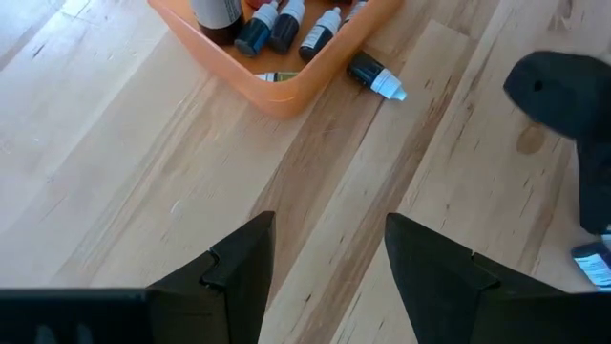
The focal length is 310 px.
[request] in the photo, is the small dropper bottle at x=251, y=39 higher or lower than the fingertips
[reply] The small dropper bottle at x=251, y=39 is higher in the photo.
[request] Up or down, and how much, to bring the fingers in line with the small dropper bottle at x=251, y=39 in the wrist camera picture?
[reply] Roughly 72 millimeters up.
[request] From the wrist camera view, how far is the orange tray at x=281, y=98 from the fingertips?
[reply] approx 107 millimeters
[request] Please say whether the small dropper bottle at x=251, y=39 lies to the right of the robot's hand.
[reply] no
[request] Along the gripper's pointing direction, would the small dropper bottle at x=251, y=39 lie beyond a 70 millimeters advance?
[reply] yes
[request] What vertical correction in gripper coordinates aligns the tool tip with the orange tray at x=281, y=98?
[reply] It's 34 millimeters up in the gripper's frame.
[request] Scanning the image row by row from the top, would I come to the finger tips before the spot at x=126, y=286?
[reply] Yes.
